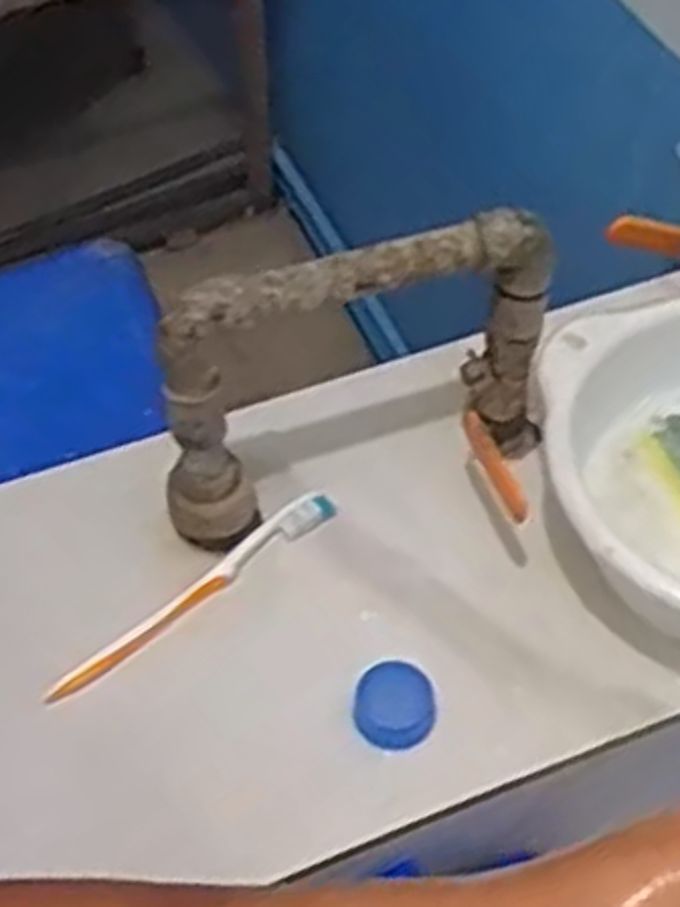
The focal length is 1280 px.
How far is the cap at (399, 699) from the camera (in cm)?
61.4
